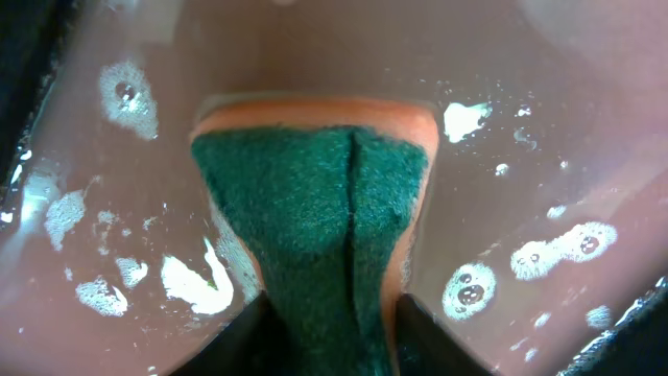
Prompt: What's the distance between the spot at pixel (480, 203) and the spot at pixel (52, 315)? Give it in mm. Number only.
Response: 131

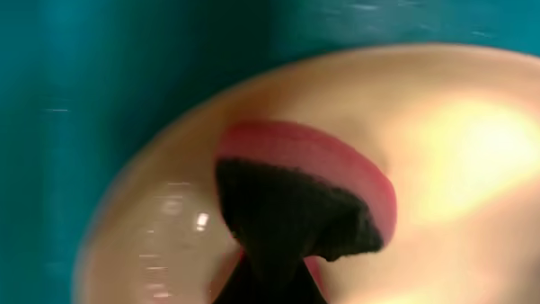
Prompt: What's the distance between the spot at pixel (474, 113) and the spot at pixel (358, 58)? Give it in mm. Number only.
Response: 39

